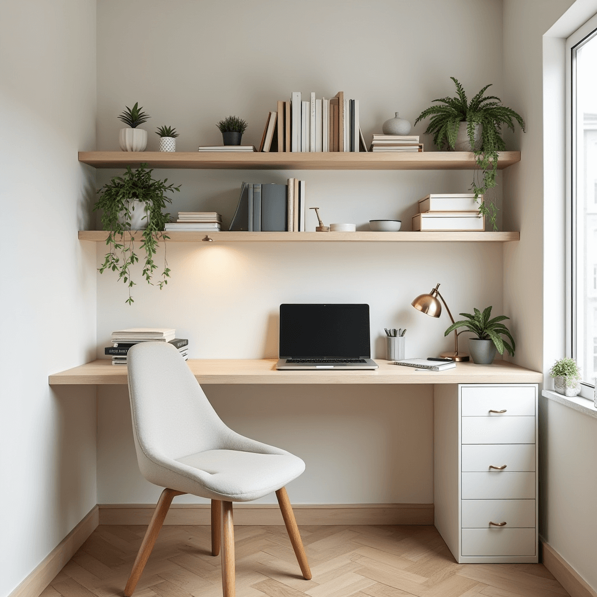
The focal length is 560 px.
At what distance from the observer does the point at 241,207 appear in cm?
269

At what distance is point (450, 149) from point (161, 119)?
148cm

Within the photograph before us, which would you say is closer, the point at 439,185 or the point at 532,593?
the point at 532,593

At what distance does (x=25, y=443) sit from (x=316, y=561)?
4.32ft

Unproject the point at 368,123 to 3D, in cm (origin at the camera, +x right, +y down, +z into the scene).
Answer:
(36, -90, 289)

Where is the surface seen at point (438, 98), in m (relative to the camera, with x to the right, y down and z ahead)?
(0.72, -1.03, 2.89)

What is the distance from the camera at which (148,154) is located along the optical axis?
2621 mm

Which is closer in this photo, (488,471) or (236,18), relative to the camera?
(488,471)

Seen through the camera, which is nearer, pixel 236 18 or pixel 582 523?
pixel 582 523

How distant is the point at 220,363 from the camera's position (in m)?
2.76

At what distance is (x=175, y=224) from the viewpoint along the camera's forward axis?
2.66 m

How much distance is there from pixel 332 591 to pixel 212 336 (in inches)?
51.8

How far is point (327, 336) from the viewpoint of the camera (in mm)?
2781

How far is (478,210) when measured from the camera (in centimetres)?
265

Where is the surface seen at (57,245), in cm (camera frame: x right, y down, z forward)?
(-104, -23, 241)

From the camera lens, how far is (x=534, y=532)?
241cm

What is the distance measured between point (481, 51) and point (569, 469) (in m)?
2.06

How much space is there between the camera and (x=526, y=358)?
262cm

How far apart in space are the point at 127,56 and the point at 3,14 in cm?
99

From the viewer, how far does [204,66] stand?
2900mm

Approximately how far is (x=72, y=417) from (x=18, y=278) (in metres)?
0.81
